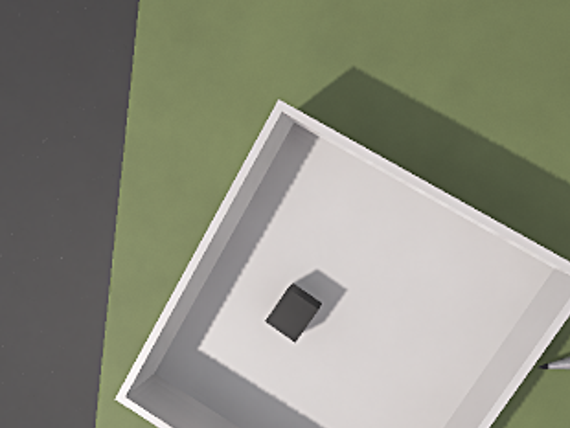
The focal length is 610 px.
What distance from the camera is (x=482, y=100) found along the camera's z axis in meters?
0.38

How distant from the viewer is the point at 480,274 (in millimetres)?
381

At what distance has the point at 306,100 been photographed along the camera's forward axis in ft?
1.30

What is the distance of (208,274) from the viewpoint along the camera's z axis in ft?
1.32

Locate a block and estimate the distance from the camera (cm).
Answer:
(293, 313), 37.4 cm

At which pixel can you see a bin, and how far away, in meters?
(372,346), 0.391 meters

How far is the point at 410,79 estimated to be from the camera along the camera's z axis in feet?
1.27
